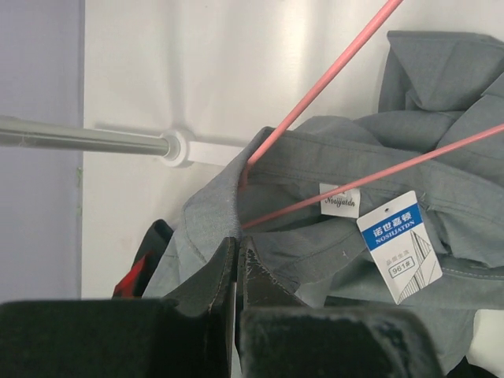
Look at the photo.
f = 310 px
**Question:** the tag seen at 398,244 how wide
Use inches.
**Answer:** ~1.9 in.

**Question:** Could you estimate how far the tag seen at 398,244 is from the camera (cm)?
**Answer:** ~24.7 cm.

